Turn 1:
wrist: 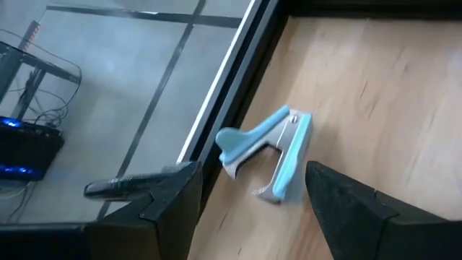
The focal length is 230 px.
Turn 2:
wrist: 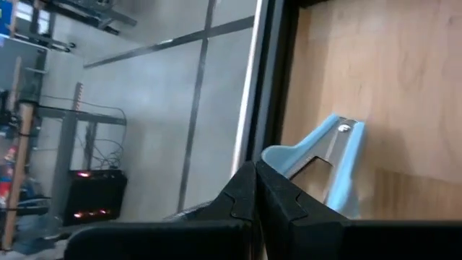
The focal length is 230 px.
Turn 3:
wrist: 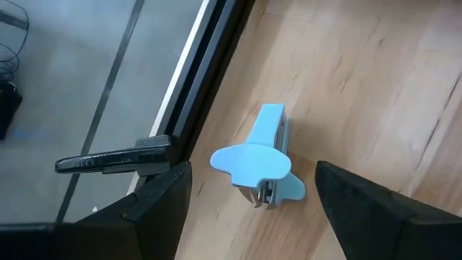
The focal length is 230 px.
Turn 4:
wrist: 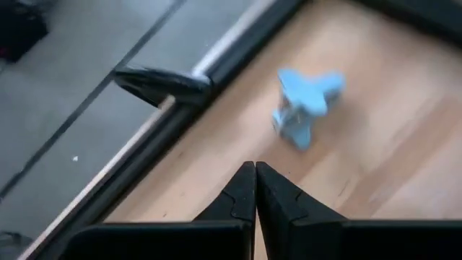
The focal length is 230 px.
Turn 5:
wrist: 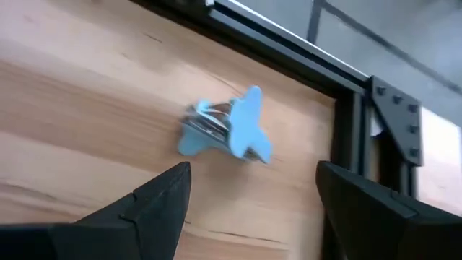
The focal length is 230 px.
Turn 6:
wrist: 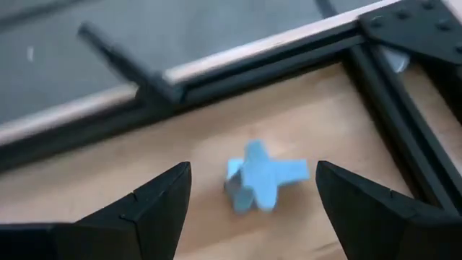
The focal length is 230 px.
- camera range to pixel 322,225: 0.15 m
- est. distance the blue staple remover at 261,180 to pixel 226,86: 0.08 m
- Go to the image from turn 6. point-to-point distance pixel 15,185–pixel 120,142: 0.09 m
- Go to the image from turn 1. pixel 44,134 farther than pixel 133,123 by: 0.33 m
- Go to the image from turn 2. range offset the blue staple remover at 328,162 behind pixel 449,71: 0.03 m
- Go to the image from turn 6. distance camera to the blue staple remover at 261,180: 0.12 m
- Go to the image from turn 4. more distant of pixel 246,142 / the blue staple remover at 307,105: Pixel 246,142
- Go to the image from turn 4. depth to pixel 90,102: 1.59 m
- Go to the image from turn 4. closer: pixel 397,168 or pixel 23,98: Pixel 397,168
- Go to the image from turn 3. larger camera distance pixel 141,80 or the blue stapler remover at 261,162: Pixel 141,80
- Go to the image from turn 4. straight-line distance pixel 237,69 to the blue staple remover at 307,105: 0.09 m
